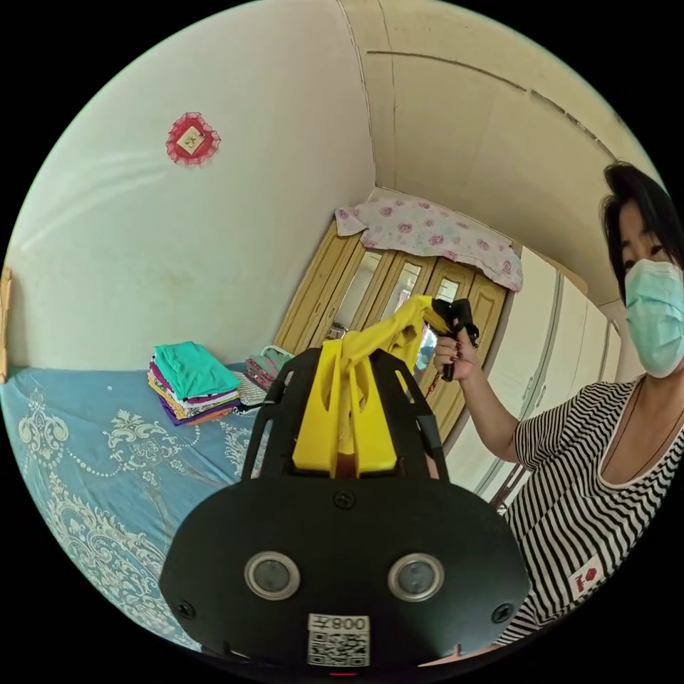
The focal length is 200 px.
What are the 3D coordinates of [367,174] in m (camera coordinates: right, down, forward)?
(0.288, -2.334, 2.099)

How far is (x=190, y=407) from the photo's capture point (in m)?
0.667

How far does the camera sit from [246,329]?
5.109 feet

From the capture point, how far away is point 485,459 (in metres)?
1.514

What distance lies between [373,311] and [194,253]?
146.2 cm

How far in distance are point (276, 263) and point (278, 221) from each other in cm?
35.1

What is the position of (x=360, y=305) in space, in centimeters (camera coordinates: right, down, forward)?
(13.3, -40.1, 183.2)

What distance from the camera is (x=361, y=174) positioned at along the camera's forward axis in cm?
196.8

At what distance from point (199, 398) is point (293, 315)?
1330 mm

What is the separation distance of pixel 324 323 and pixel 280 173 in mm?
1301

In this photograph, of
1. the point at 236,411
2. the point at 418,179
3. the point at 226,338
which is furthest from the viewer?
the point at 418,179

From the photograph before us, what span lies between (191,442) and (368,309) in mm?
1634

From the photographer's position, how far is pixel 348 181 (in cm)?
183.2

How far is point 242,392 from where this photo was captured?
1.154 m

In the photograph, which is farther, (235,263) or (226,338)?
(226,338)

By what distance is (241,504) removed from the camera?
43mm

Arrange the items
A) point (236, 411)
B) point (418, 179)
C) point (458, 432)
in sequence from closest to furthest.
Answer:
point (236, 411)
point (458, 432)
point (418, 179)

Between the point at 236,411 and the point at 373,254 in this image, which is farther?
the point at 373,254

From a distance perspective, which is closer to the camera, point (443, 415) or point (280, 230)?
point (280, 230)

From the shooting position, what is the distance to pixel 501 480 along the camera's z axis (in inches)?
56.16

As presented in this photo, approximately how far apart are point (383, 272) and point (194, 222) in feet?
5.186

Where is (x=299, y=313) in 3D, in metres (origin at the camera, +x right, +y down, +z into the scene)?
(-0.449, -0.338, 1.908)

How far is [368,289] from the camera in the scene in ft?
6.015
